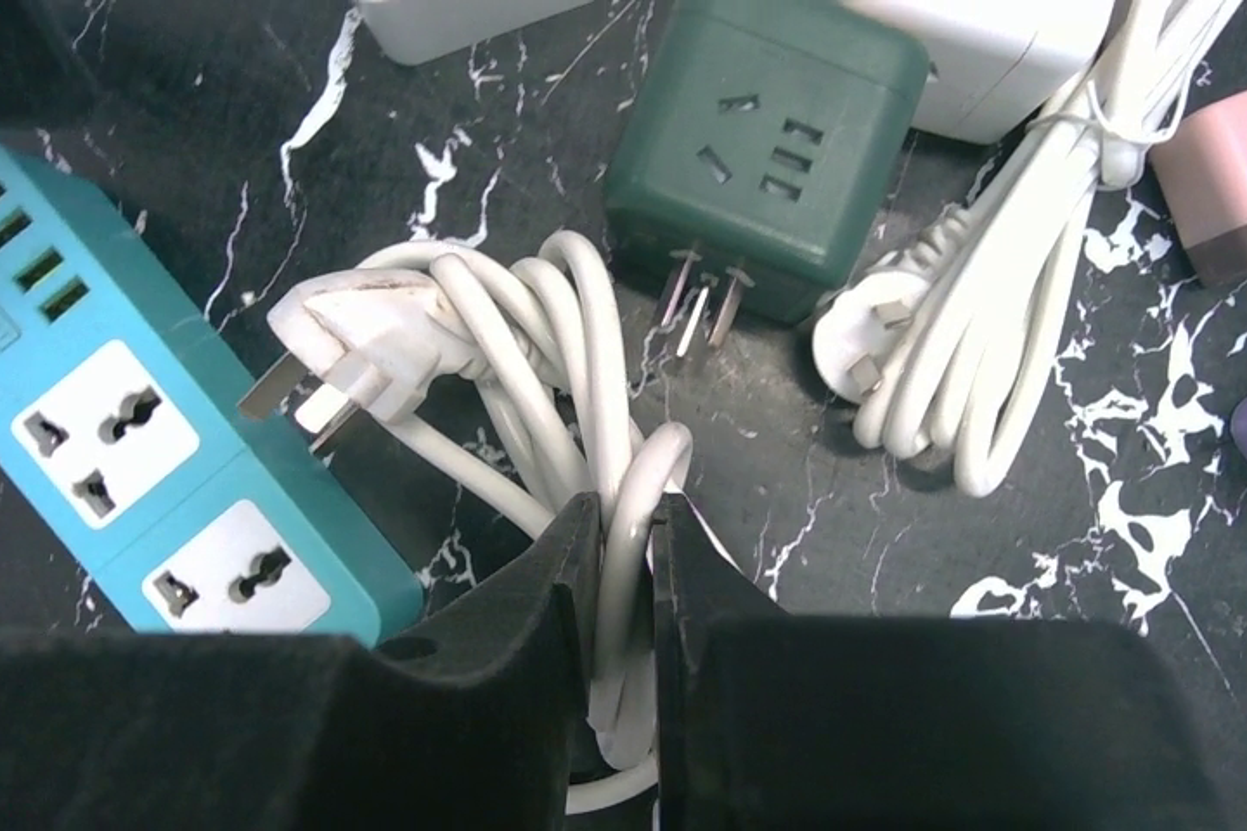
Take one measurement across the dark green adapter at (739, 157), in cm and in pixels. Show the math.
Physical span ≈ 5.5 cm
Opposite edges: (632, 113), (876, 214)
Span in the image = sqrt((876 - 632)^2 + (214 - 113)^2) = 264 px
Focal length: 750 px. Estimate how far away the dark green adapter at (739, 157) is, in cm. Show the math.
Distance from the camera = focal length * physical span / span in the image = 750 * 5.5 / 264 = 15.6 cm
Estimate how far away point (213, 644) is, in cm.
3.3
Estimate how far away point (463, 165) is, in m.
0.210
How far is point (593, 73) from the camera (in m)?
0.211
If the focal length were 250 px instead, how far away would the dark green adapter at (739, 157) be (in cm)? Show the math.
Distance from the camera = focal length * physical span / span in the image = 250 * 5.5 / 264 = 5.2 cm
